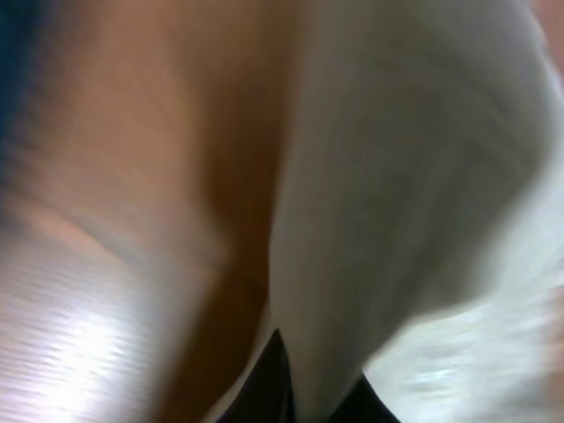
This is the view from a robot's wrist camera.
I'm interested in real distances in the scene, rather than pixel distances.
Operator: How far would I have to move to get from the spot at pixel (196, 237) to the spot at pixel (93, 189) in a straight line? No need to be exact. Answer in a sentence.
Robot: Going straight from the spot at pixel (196, 237) to the spot at pixel (93, 189) covers 6 centimetres.
Operator: From the camera, how far is the spot at pixel (187, 217)? No need to be exact. Answer in a sentence.
Robot: From where the picture was taken, the spot at pixel (187, 217) is about 22 centimetres away.
Operator: From where this photo was taken, how far away is the spot at pixel (196, 237)? No need to be exact. Answer in a sentence.
Robot: The spot at pixel (196, 237) appears at a camera distance of 23 centimetres.
Operator: What's the straight distance from the spot at pixel (138, 55) over to the spot at pixel (69, 400)? No need to be exact. Answer in a sentence.
Robot: Going straight from the spot at pixel (138, 55) to the spot at pixel (69, 400) covers 18 centimetres.
Operator: The spot at pixel (138, 55) closer than 11 centimetres to the lens? True or false?
Robot: false
Operator: I'd like to know the distance between the spot at pixel (91, 210) and the spot at pixel (44, 396). No need to be exact. Answer in a sentence.
Robot: distance from the spot at pixel (91, 210) to the spot at pixel (44, 396) is roughly 10 centimetres
Operator: What's the camera depth reading for the spot at pixel (44, 396)? No need to be exact. Answer in a sentence.
Robot: The distance from the camera to the spot at pixel (44, 396) is 21 centimetres.
